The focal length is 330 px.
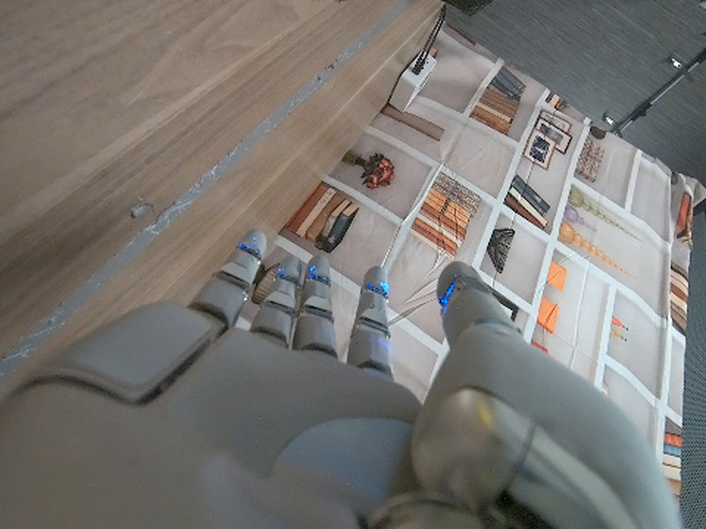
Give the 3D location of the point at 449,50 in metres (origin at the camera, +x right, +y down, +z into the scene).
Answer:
(0.264, -0.546, 0.938)

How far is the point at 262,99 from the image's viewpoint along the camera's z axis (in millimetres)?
278

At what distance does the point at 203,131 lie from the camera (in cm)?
23.0

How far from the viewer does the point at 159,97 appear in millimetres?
178

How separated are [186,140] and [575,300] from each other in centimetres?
76.8

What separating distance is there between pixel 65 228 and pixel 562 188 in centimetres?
95.3

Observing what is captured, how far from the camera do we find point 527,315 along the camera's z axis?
65.2cm

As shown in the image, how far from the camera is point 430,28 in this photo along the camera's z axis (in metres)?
0.774

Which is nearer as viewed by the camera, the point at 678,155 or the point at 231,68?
the point at 231,68

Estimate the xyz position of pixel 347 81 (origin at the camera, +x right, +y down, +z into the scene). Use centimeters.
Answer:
(-0.8, -23.3, 46.0)

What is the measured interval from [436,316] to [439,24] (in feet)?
2.165

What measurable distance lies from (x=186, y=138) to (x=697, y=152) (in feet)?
7.856

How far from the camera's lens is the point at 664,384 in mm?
690

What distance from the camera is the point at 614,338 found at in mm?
696

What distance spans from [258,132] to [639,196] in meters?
1.040

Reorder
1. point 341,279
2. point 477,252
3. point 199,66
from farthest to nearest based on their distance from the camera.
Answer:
point 477,252 → point 341,279 → point 199,66

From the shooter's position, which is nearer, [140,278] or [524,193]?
[140,278]

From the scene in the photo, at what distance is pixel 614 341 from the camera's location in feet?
2.273

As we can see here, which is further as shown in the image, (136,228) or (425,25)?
(425,25)

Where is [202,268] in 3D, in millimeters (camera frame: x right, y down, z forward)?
(-169, 4, 358)

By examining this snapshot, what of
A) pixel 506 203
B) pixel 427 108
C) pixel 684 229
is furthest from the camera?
pixel 684 229

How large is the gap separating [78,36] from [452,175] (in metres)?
0.712

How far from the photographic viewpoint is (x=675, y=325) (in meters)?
0.761
